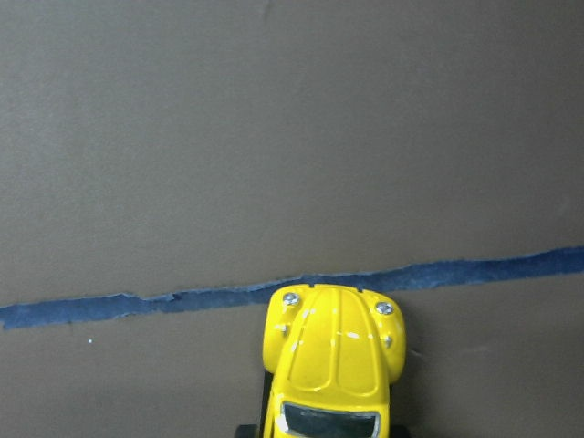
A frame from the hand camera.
The camera depth at point x=248, y=51 is 159 millimetres.
The estimated depth of point x=264, y=94 from the camera is 159 millimetres.
Point x=329, y=412 sits 114 millimetres from the camera.
The distance separating point x=248, y=51 and point x=157, y=159 is roughly 53 millimetres.
